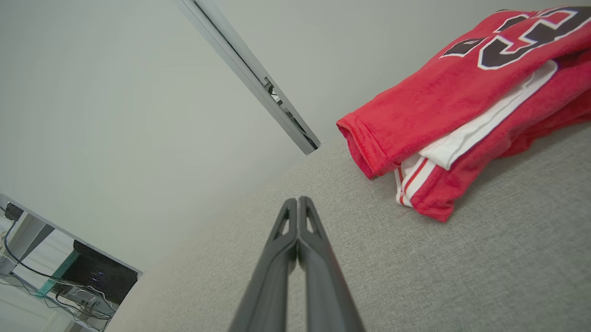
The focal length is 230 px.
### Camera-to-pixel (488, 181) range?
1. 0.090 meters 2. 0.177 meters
2.

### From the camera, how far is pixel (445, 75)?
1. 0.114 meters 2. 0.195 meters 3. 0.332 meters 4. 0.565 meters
2.

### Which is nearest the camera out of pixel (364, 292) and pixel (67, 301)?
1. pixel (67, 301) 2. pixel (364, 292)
2.

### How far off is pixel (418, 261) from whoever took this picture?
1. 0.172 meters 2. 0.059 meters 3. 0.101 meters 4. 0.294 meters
1.

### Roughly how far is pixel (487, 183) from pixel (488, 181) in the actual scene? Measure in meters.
0.002 meters

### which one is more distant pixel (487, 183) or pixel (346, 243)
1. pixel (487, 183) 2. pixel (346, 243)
2.

